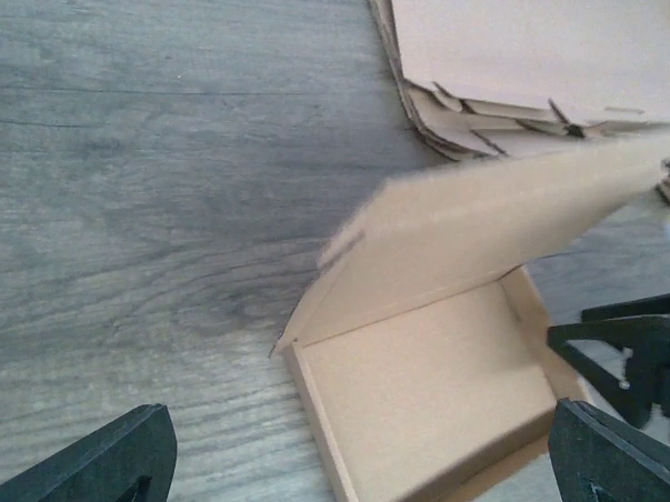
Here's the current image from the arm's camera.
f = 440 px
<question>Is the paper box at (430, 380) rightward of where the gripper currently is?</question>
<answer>yep</answer>
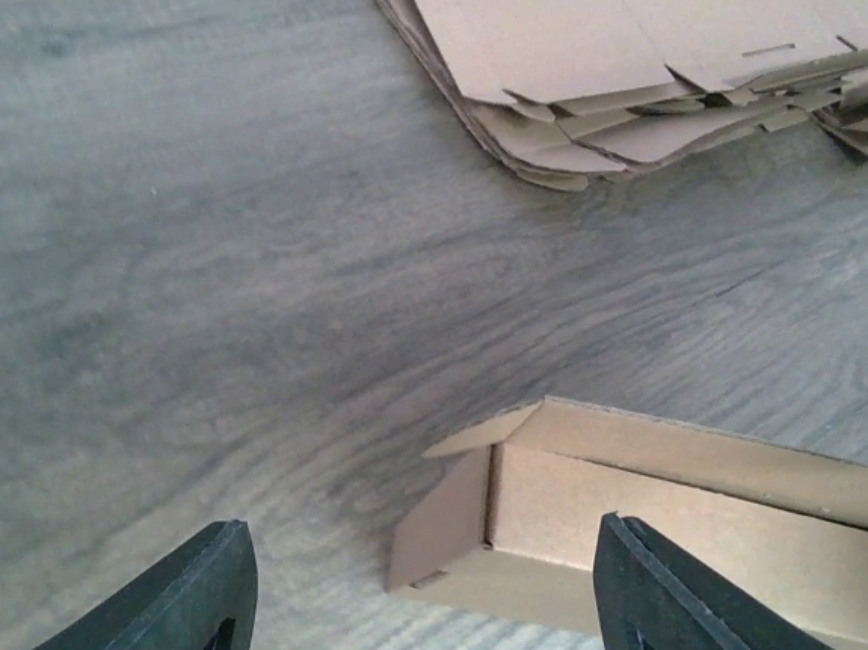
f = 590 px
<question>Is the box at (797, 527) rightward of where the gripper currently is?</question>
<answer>yep</answer>
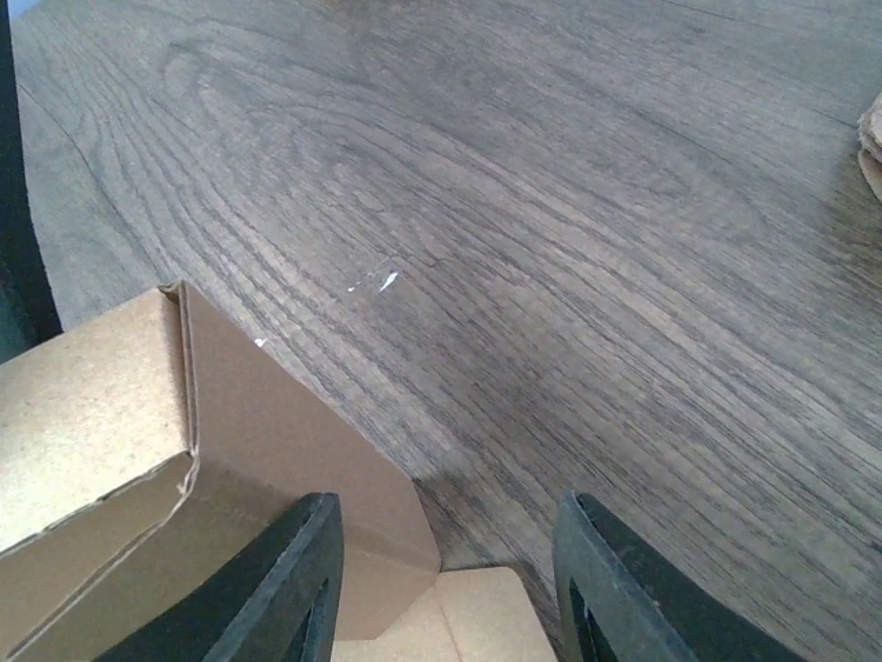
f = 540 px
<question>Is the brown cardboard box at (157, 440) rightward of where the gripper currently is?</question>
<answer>nope</answer>
